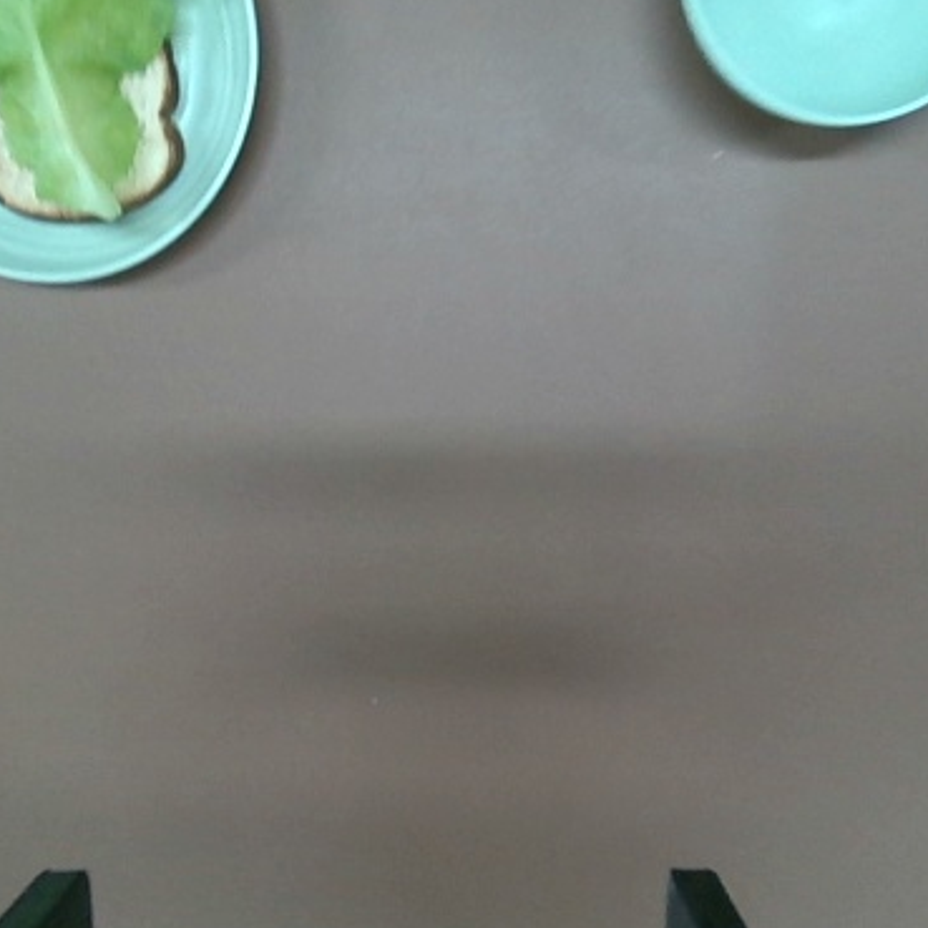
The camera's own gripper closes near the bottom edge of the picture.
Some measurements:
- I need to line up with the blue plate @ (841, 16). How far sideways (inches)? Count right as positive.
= 7.0
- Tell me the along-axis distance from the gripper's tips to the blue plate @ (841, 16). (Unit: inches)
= 10.6
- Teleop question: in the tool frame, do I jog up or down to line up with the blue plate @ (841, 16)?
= up
